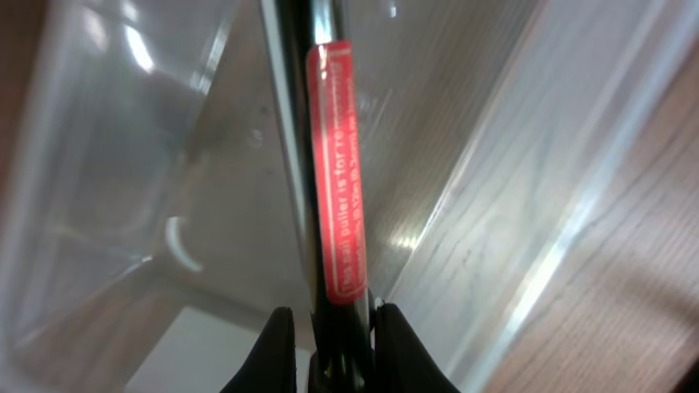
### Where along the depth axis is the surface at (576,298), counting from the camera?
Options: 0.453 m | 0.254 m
0.254 m

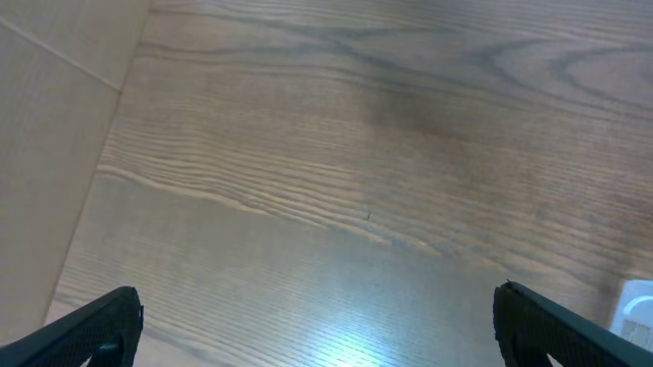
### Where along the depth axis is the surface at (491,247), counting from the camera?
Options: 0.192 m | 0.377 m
0.377 m

